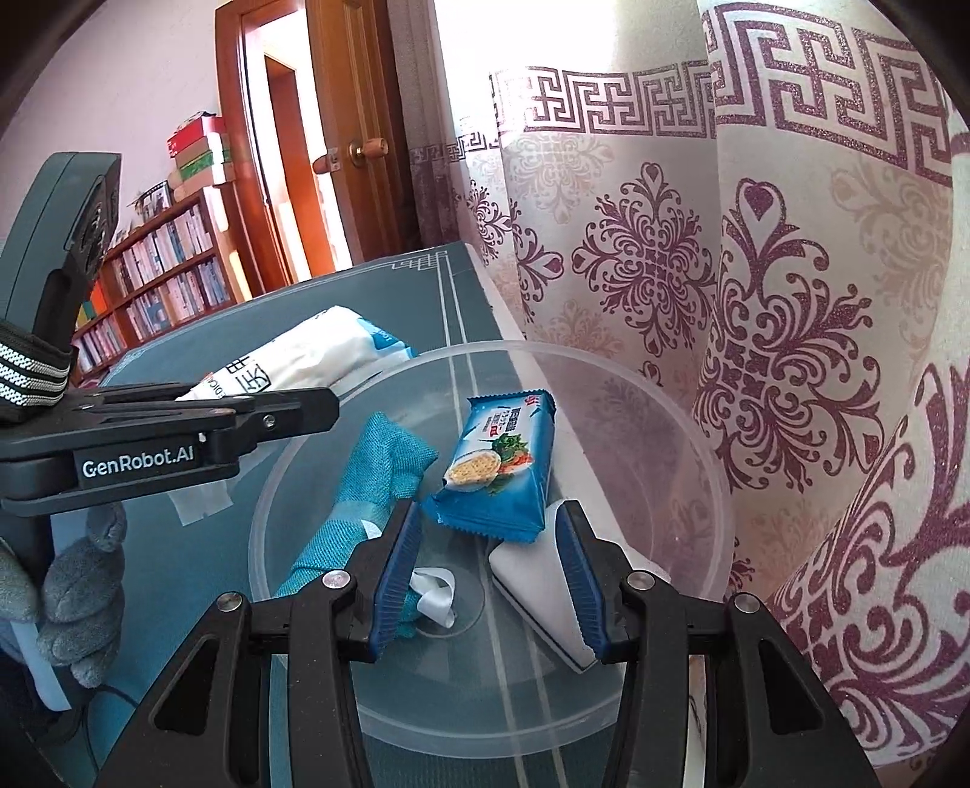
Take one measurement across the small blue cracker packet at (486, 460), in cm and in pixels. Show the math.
True size ≈ 4.6 cm
Opposite edges: (452, 457), (550, 467)
Size in the image = √((550 - 452)² + (467 - 457)²) = 99 px
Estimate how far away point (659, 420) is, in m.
0.183
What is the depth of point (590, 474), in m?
0.197
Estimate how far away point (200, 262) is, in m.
1.153
